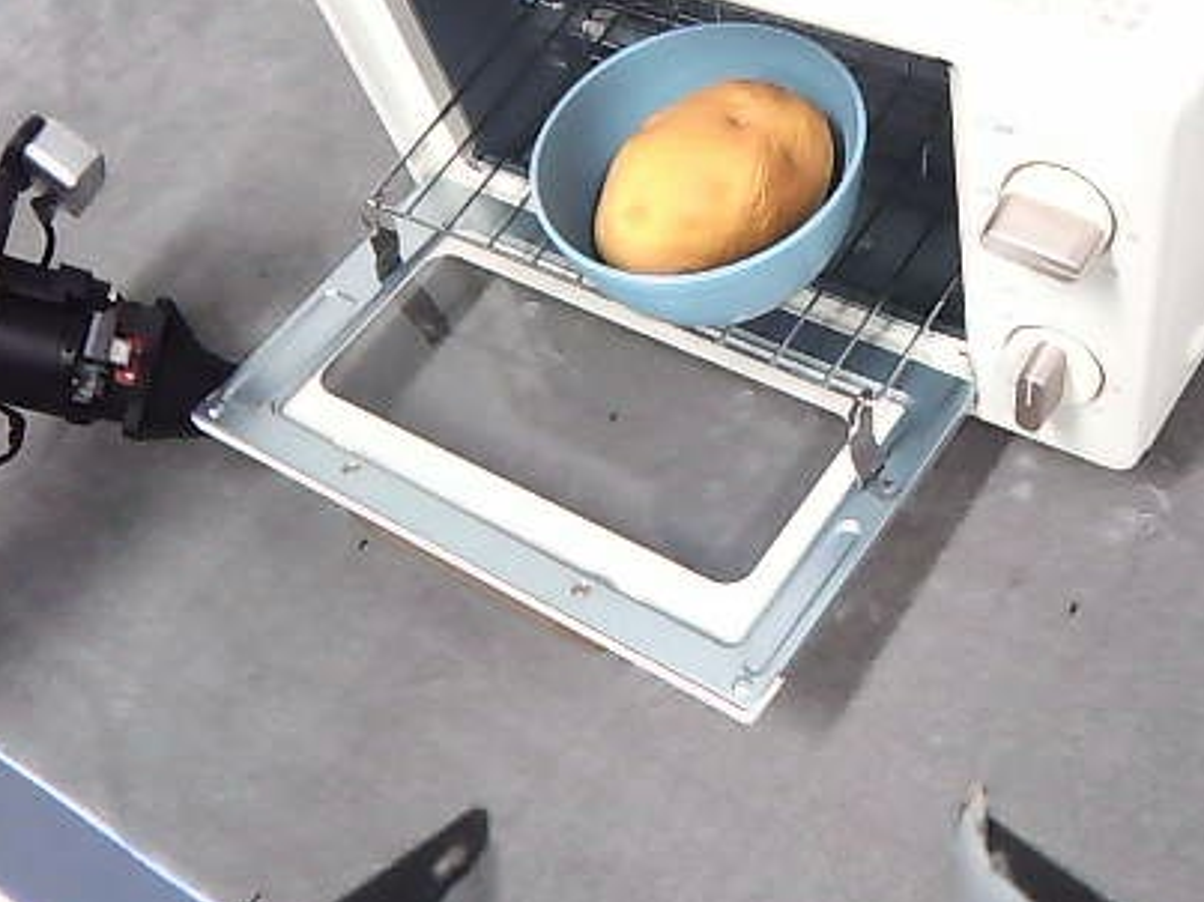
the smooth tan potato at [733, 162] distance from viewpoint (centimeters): 46
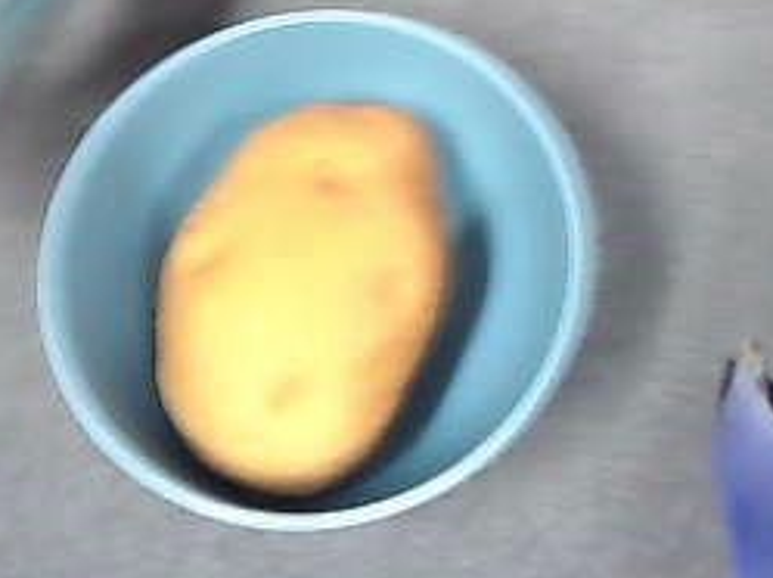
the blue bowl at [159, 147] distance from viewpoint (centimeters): 34
